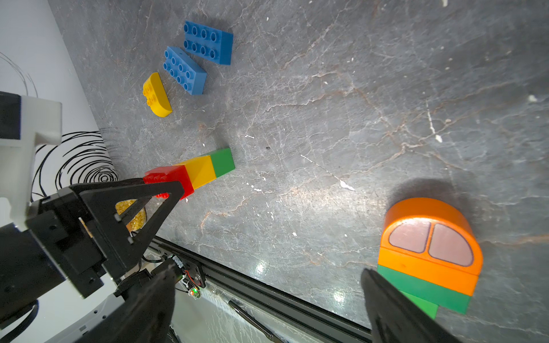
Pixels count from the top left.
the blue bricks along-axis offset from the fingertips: 22.7 cm
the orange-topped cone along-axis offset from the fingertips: 5.0 cm
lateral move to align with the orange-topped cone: right by 12.8 cm
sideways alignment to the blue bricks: left by 11.8 cm
